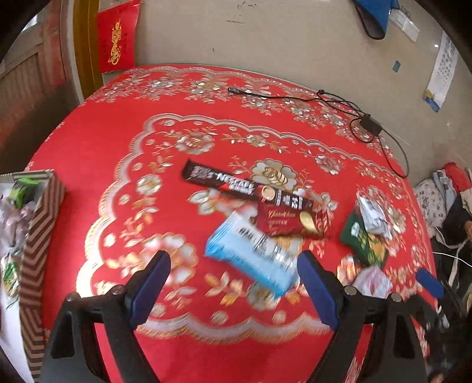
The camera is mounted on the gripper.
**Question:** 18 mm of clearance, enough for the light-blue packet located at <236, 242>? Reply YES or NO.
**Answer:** NO

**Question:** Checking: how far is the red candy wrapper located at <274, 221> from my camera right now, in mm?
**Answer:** 167 mm

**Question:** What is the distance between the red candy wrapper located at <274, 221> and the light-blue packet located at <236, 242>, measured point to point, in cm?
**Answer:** 4.8 cm

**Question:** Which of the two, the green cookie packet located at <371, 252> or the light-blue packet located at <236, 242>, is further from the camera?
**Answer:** the green cookie packet

